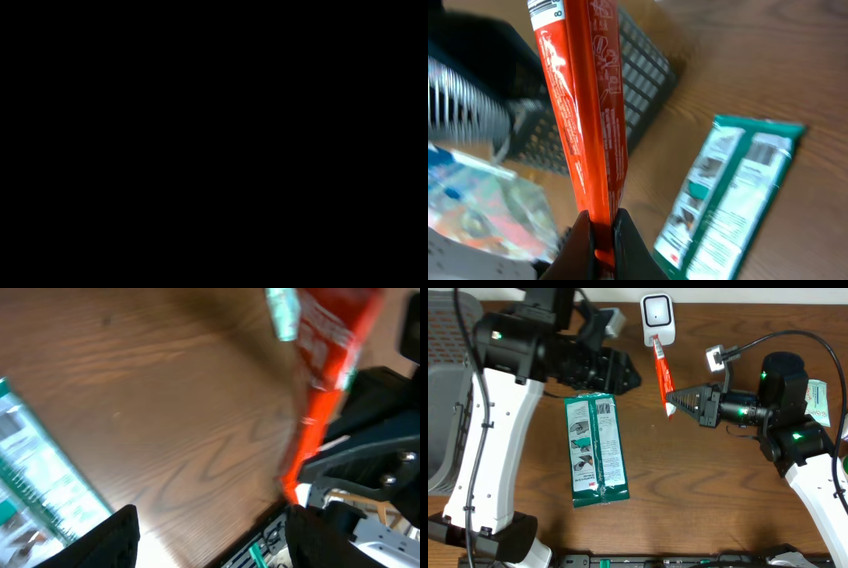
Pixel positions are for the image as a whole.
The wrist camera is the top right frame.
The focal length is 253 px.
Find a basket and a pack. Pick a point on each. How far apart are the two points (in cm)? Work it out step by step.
Basket: at (650, 66), depth ≈ 54.1 cm
Pack: at (727, 193), depth ≈ 37.1 cm
Difference in the image plane ≈ 25.1 cm
Depth difference = 54.1 - 37.1 = 17.0 cm
Straight-line distance = sqrt(difference in the image plane^2 + depth difference^2) = sqrt(25.1^2 + 17.0^2) = 30.3 cm
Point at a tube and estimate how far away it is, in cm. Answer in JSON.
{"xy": [586, 101], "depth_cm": 7.7}
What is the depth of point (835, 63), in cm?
34.8
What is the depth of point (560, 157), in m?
0.544
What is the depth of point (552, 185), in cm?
90.7
